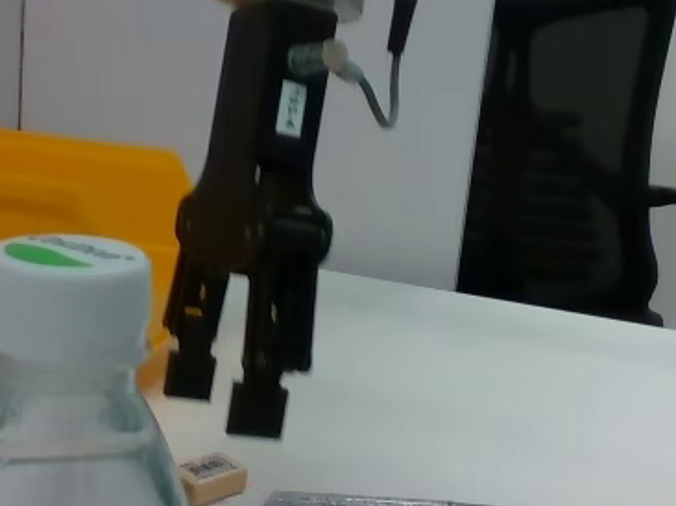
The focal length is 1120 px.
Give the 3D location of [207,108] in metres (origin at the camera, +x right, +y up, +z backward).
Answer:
(-0.110, 0.123, -0.946)

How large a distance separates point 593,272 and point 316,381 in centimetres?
133.1

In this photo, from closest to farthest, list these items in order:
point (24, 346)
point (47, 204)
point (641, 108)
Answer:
1. point (24, 346)
2. point (47, 204)
3. point (641, 108)

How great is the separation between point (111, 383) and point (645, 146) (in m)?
1.779

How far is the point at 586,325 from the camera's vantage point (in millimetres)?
829

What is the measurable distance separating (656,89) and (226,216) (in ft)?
5.178

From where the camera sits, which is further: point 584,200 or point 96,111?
point 584,200

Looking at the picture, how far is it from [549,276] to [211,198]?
60.77 inches

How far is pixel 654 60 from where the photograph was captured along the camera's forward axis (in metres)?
1.884

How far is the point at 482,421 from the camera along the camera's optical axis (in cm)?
62.7

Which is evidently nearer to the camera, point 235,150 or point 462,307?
point 235,150

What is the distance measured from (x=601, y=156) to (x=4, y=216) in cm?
146.6

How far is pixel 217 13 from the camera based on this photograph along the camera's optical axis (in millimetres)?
926

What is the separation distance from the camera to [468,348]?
0.749 metres

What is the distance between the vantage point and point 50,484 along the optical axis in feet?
0.672

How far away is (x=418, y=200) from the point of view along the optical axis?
93.0 centimetres

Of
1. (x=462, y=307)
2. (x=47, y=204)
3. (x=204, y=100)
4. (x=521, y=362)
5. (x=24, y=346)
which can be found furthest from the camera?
(x=204, y=100)

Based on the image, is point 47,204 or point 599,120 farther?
point 599,120

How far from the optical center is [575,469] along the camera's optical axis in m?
0.579

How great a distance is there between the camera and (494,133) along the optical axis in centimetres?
193.8

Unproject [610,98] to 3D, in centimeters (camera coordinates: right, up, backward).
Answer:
(44.3, 25.3, -189.4)

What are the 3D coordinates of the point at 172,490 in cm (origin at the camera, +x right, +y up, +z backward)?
(-3.3, -4.8, -22.6)

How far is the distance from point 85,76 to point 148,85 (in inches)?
2.28
